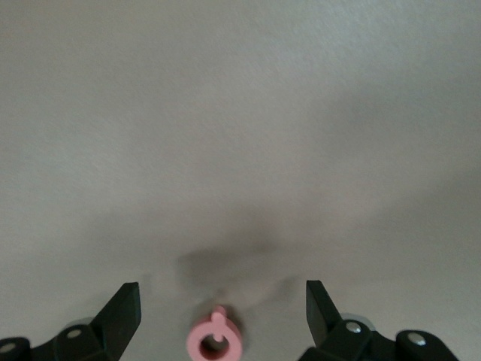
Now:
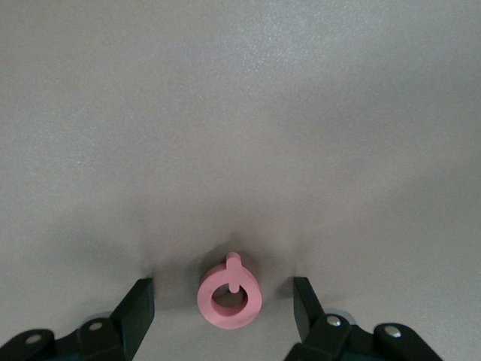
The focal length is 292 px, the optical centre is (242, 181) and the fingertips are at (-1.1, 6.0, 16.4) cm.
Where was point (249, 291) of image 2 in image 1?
[231, 341]
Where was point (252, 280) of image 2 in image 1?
[234, 333]
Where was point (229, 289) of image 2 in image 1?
[214, 338]
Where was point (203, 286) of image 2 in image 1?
[191, 334]
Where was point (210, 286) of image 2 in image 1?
[197, 333]
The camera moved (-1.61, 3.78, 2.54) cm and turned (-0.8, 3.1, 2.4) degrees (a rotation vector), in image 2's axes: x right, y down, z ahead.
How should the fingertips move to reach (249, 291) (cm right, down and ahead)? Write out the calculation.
Same point in image 1: (231, 341)
Lens distortion: small
Without the rotation = (231, 341) rotated by (0.8, -3.1, -2.4) degrees = (222, 337)
Shift in y = 337 - 291 = 46 px
Pixels from centre = 337 - 181 = 156 px
Depth = (focal length * move down - pixels from centre * move ahead) / shift = (292 * 3.78 - 156 * 2.54) / 46 = (1103.76 - 396.24) / 46 = 707.52 / 46 = 15.4 cm
Right of the camera = (x - centre x) * depth / focal length = (249 - 242) * 15.4 / 292 = 0.4 cm
Down from the camera = (y - centre y) * depth / focal length = (291 - 181) * 15.4 / 292 = 5.8 cm
From the fingertips = (right, down, depth) - fingertips = (0.4, 5.8, 15.4) - (-1.1, 6.0, 16.4) = (1.5, -0.2, -1.0) cm
Between the fingers? yes
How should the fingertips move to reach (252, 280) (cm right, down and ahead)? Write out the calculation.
Same point in image 1: (234, 333)
Lens distortion: small
Without the rotation = (234, 333) rotated by (0.8, -3.1, -2.4) degrees = (225, 329)
Shift in y = 329 - 280 = 49 px
Pixels from centre = 329 - 181 = 148 px
Depth = (focal length * move down - pixels from centre * move ahead) / shift = (292 * 3.78 - 148 * 2.54) / 49 = (1103.76 - 375.92) / 49 = 727.84 / 49 = 14.9 cm
Right of the camera = (x - centre x) * depth / focal length = (252 - 242) * 14.9 / 292 = 0.5 cm
Down from the camera = (y - centre y) * depth / focal length = (280 - 181) * 14.9 / 292 = 5.1 cm
From the fingertips = (right, down, depth) - fingertips = (0.5, 5.1, 14.9) - (-1.1, 6.0, 16.4) = (1.6, -0.9, -1.5) cm
Between the fingers? maybe
